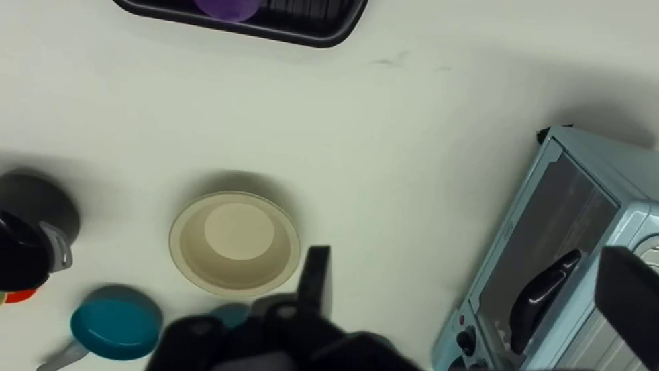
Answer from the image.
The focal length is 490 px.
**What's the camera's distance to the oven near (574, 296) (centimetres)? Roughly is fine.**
around 43 cm

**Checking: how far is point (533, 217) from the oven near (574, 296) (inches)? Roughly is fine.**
around 6 in

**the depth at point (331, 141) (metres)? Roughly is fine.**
around 0.59 m

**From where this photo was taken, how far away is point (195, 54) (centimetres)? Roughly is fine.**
around 53 cm

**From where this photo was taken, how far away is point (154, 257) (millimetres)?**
around 664 mm

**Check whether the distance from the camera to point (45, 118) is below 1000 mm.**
yes

